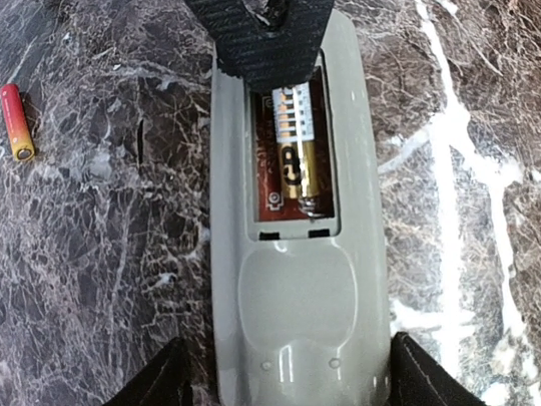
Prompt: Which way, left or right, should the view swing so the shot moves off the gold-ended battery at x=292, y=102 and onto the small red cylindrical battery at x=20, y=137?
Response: Left.

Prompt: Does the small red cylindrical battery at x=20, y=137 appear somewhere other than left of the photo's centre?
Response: No.

